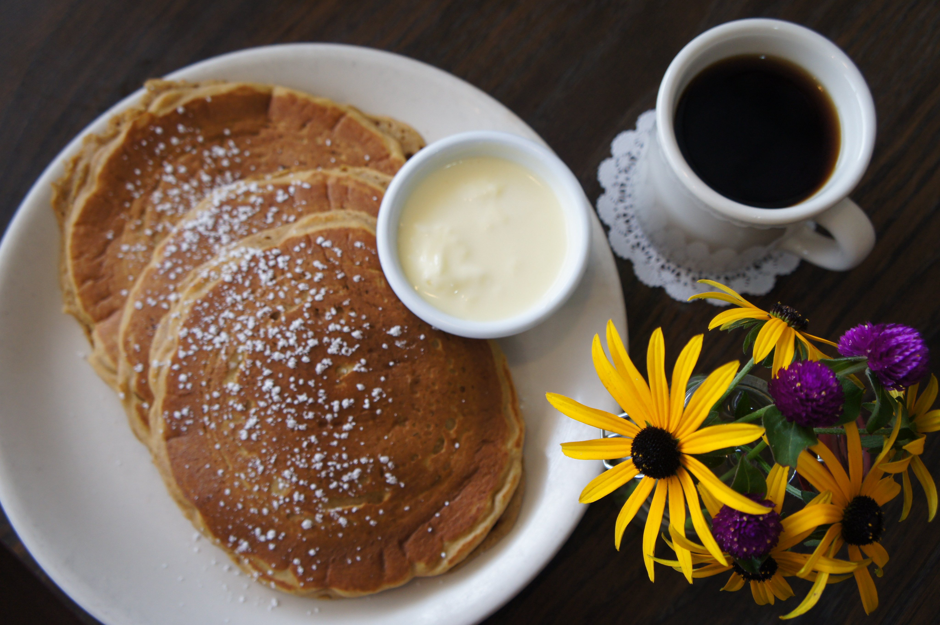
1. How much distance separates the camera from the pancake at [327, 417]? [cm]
28.1 cm
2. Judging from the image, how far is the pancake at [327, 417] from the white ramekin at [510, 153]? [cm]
12.4 cm
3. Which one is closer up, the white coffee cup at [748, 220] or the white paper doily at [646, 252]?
the white coffee cup
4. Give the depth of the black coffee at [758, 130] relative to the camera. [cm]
27.4 cm
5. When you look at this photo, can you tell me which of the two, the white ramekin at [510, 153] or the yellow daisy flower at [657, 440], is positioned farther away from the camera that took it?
the white ramekin
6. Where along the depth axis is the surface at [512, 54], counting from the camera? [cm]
32.7 cm
